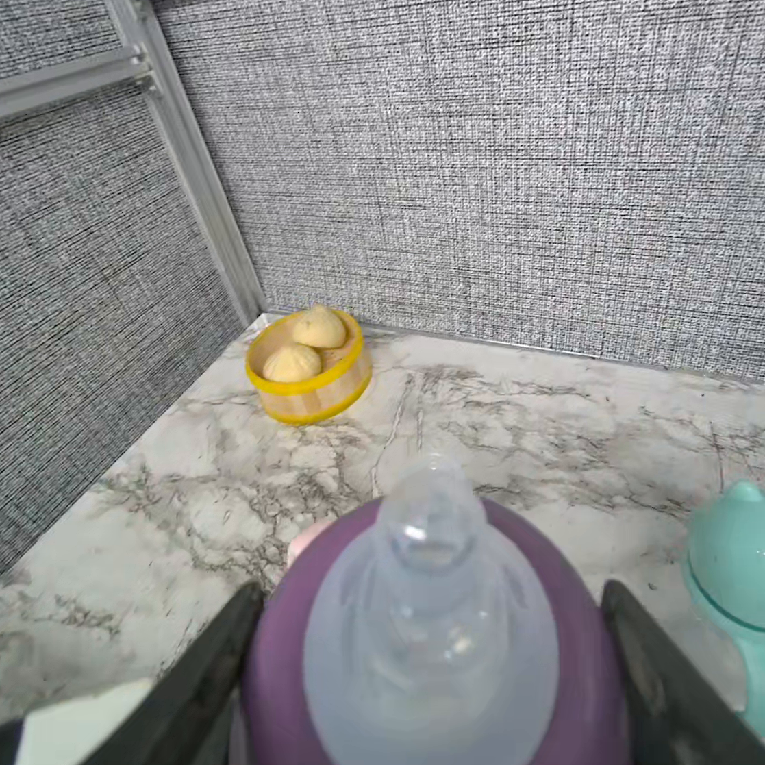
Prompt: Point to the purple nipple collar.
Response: (x=277, y=663)

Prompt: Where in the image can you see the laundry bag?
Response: can't see any laundry bag

